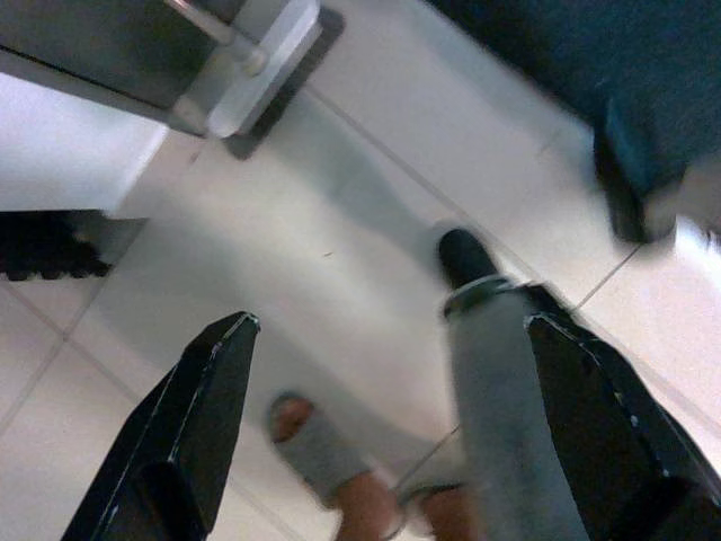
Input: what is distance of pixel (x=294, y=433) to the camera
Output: 0.68 m
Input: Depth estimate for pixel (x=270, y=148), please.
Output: 0.66 m
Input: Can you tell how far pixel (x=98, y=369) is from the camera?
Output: 0.73 m
